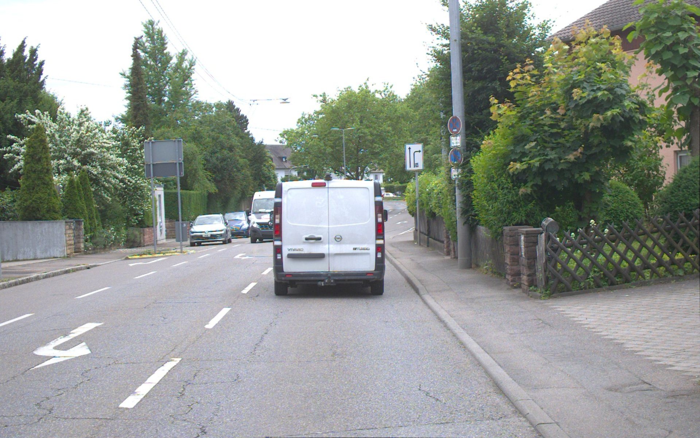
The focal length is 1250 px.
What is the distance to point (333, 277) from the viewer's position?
775 inches

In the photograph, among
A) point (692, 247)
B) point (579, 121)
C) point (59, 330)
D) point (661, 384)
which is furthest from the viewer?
point (579, 121)

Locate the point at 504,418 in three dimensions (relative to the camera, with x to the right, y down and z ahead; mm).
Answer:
(1126, 1458, 8990)

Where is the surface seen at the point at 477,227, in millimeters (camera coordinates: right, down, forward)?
(2696, 259, 26014)

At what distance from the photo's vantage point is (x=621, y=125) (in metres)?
20.2

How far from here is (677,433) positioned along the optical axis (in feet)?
25.9

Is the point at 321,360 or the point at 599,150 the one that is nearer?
the point at 321,360

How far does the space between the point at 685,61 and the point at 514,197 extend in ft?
30.0

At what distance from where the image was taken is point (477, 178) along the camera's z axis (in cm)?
2560

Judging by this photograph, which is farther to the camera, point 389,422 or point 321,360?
point 321,360

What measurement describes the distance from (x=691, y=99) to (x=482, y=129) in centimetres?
518

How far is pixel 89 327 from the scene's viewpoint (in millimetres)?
15722

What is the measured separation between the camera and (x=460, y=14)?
26086 millimetres

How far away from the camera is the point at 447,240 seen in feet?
121

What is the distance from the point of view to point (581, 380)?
10.3 metres

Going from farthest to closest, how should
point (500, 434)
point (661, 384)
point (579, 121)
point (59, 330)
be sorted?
point (579, 121), point (59, 330), point (661, 384), point (500, 434)

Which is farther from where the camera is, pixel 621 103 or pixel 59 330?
pixel 621 103

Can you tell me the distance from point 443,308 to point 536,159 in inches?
166

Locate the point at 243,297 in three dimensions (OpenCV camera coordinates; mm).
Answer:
(-1716, 1359, 20606)

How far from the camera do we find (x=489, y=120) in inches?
1039

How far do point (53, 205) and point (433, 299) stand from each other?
25.3 meters

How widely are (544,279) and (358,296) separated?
364 cm

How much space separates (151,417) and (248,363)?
10.0 feet
